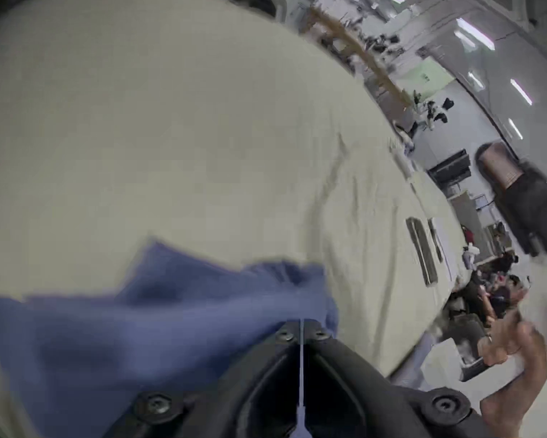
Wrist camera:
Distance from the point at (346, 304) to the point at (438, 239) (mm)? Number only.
508
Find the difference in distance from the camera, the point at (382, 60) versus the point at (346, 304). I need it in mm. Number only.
2674
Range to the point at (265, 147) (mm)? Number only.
222
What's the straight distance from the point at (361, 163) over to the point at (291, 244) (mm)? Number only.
264
